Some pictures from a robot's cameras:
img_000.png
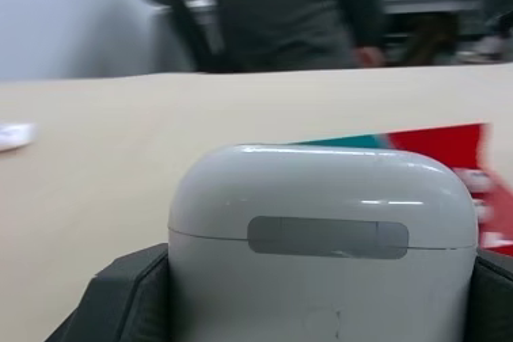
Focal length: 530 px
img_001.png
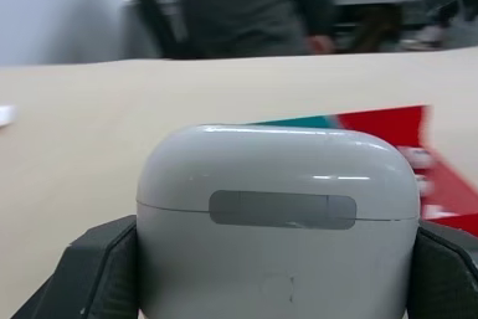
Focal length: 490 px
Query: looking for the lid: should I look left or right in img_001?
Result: Right
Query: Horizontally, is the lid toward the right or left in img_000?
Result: Right
